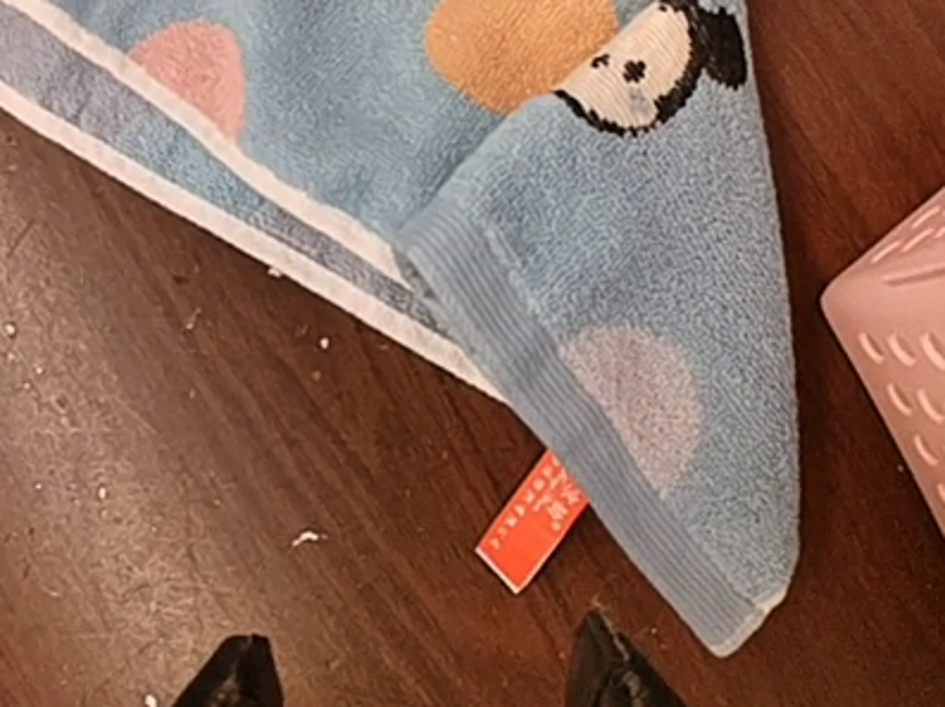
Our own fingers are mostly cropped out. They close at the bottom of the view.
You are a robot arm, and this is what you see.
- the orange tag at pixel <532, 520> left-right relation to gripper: right
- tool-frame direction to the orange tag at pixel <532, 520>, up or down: down
